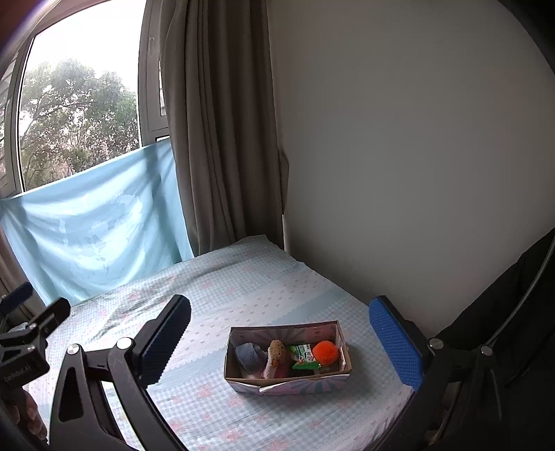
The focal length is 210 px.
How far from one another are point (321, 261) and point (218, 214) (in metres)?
0.571

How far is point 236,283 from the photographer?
872 millimetres

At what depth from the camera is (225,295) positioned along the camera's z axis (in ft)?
2.677

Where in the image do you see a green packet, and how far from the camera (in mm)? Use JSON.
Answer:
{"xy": [304, 356], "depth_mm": 505}

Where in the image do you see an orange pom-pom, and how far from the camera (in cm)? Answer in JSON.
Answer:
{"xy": [325, 352], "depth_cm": 50.1}

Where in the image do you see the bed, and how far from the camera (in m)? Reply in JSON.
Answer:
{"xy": [243, 288], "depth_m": 0.848}

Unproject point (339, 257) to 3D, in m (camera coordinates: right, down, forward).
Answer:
(0.282, 0.086, 0.941)

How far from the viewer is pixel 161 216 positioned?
41.74 inches

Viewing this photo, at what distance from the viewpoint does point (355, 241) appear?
835mm

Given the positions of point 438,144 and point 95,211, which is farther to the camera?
point 95,211

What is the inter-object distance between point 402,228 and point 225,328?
2.271ft

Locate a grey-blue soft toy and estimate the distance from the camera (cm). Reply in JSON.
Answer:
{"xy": [249, 356], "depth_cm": 49.8}

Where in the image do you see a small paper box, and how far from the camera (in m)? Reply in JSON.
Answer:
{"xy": [333, 380], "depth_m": 0.429}

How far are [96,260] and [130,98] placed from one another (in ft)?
2.945

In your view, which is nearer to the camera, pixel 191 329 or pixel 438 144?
pixel 438 144

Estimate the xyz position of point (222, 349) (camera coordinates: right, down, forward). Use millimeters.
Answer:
(-176, 356, 603)

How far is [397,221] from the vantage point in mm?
642

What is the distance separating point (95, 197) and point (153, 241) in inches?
17.02

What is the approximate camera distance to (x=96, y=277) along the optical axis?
0.906 m

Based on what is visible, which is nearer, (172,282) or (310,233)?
(172,282)

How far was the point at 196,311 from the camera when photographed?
29.25 inches

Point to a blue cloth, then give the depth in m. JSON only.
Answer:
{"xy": [97, 236], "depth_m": 0.853}

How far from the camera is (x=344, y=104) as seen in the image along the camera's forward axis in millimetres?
640
